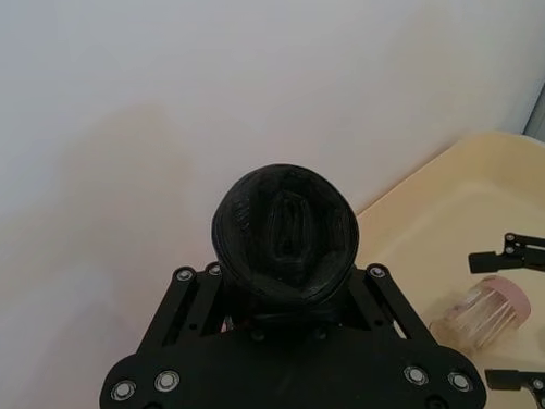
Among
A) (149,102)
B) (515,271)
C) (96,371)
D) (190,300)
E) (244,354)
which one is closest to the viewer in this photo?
(244,354)

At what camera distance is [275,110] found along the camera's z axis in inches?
10.53

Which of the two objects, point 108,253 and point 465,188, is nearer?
point 108,253

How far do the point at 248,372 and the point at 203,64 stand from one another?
159mm

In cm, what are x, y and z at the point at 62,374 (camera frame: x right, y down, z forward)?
(-12.3, 10.0, 24.9)

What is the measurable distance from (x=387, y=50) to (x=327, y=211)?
24.2cm

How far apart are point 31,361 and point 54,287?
4.9cm

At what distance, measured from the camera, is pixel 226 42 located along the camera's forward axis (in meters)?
0.219

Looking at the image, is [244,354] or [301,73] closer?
[244,354]

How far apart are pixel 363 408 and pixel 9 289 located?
0.176m

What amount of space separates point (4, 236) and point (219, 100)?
122mm

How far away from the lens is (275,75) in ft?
0.833

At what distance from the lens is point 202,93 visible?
222mm

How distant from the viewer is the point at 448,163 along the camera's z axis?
1.675 feet

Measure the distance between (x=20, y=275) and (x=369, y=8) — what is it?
261 mm

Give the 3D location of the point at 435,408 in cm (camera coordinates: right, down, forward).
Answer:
(3.8, 4.7, 10.0)

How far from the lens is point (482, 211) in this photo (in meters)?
0.541

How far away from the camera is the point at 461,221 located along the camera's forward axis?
52.8cm

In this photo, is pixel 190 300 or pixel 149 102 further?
pixel 149 102

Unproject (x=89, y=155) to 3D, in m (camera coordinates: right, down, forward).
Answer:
(-0.083, -0.023, 0.193)

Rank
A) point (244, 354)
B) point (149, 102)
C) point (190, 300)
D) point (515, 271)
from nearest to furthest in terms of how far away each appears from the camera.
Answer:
point (244, 354) → point (190, 300) → point (149, 102) → point (515, 271)

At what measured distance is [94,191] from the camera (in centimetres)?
20.2

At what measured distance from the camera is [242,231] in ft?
0.396
